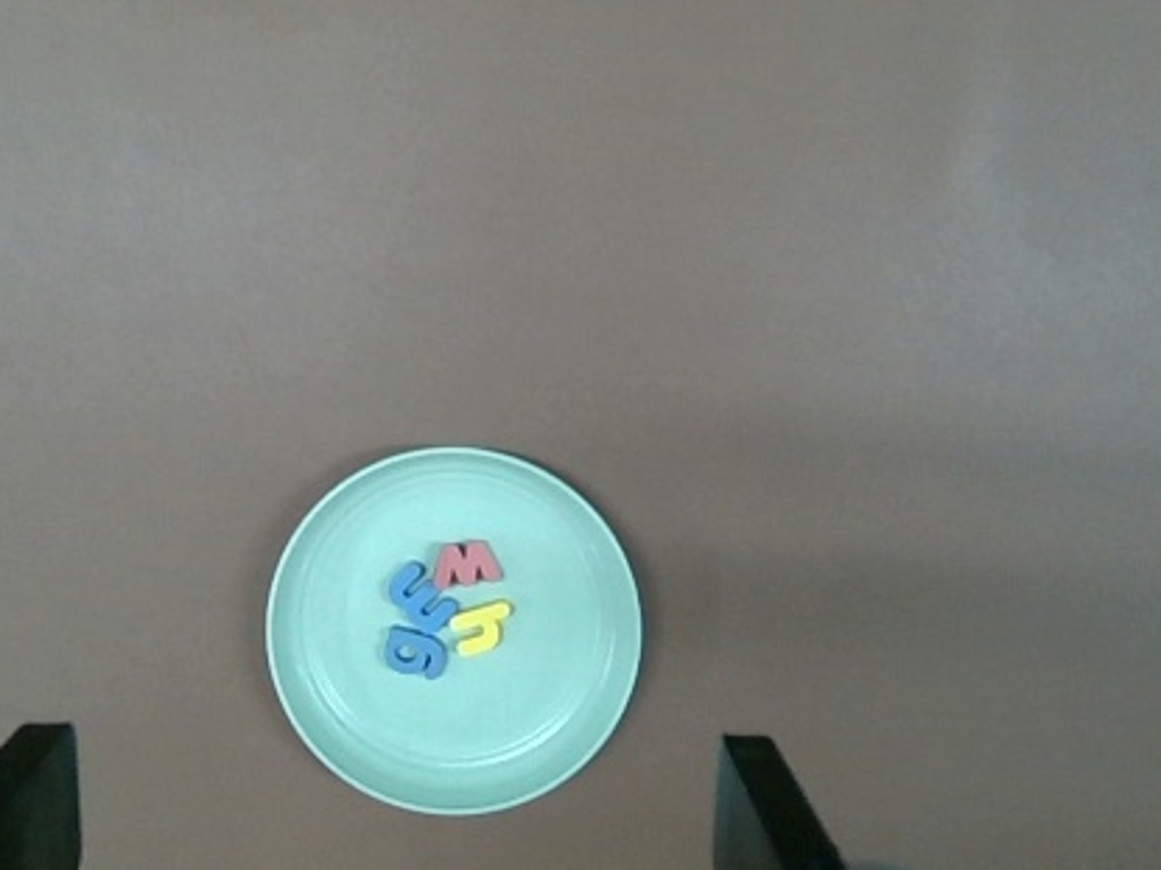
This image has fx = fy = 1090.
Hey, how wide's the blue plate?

The blue plate has a width of 19.9 cm.

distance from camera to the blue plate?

In camera coordinates, the blue plate has a depth of 59.8 cm.

